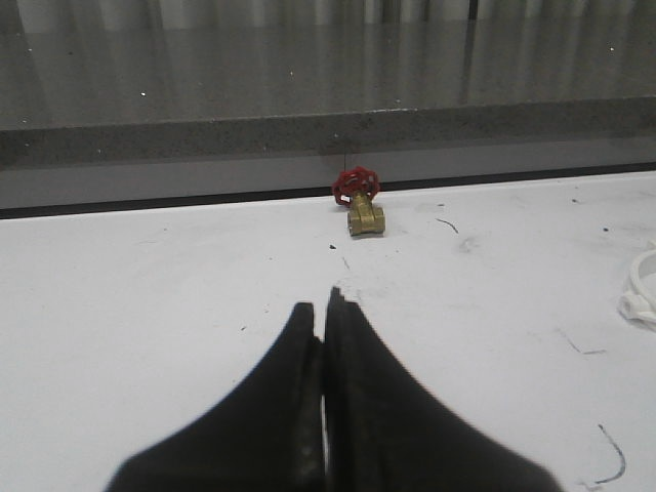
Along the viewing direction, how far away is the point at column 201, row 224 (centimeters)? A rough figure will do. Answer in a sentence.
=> The distance between the lens and the point at column 201, row 224 is 52 cm.
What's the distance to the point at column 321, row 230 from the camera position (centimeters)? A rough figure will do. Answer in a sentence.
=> The z-distance from the camera to the point at column 321, row 230 is 51 cm.
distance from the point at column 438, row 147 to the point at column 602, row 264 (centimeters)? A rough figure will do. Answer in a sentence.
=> The Euclidean distance from the point at column 438, row 147 to the point at column 602, row 264 measures 21 cm.
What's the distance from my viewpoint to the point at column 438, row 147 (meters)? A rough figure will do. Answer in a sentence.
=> The point at column 438, row 147 has a depth from the camera of 0.57 m.
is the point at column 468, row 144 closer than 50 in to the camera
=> Yes.
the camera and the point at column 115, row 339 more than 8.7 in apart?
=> Yes.
